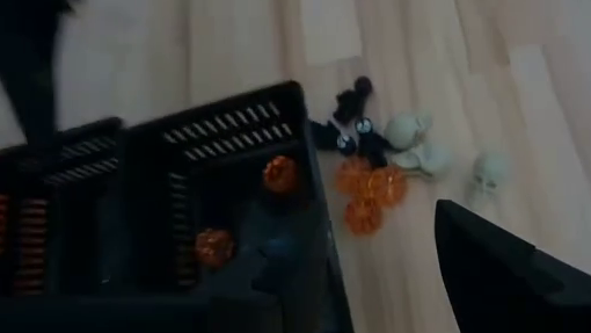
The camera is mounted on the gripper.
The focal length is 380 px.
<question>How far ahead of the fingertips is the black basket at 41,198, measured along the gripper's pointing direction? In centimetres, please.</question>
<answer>About 14.1 centimetres.</answer>
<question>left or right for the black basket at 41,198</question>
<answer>Left.</answer>
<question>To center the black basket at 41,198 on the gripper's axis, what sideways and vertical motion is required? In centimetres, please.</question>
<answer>Left 22.7 centimetres / down 6.7 centimetres.</answer>
